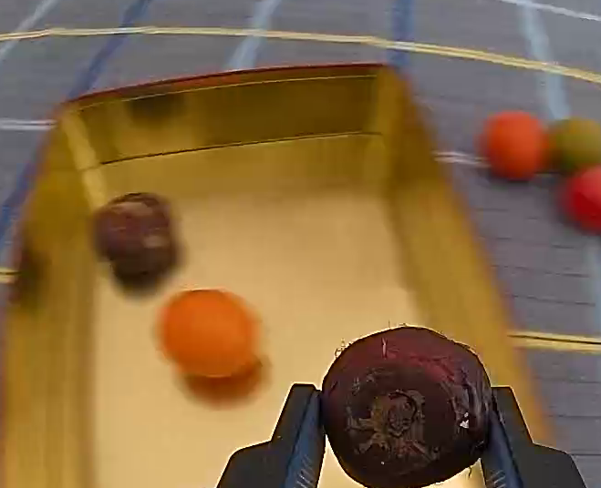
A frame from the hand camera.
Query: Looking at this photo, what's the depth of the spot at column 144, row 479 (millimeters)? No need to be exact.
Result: 198 mm.
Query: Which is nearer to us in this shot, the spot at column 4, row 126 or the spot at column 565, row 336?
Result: The spot at column 565, row 336.
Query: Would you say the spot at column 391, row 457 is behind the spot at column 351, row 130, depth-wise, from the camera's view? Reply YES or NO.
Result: NO.
